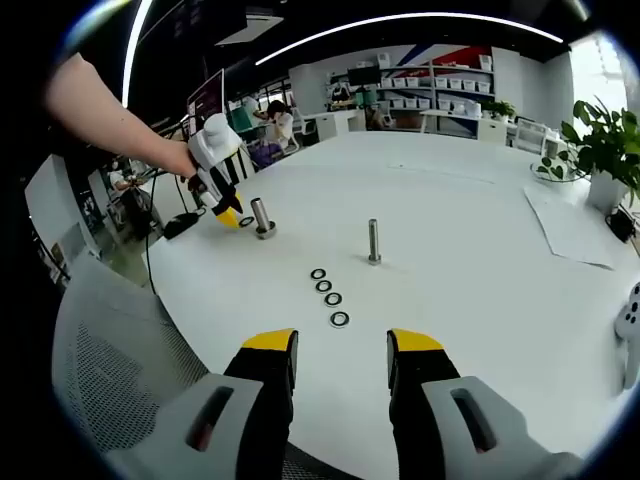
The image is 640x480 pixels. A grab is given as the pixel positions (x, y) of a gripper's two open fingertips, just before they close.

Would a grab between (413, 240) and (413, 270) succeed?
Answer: No

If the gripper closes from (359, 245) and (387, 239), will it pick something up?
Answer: Yes

